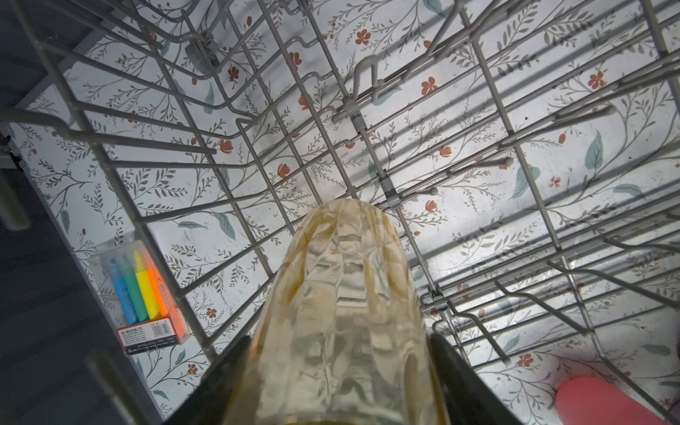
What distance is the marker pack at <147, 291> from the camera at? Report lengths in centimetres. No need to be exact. 31
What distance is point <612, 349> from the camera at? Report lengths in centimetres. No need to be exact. 24
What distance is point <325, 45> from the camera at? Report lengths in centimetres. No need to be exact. 24
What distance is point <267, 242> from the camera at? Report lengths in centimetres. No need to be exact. 29
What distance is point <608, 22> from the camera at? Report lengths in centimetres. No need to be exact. 20
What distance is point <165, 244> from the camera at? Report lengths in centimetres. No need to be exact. 31
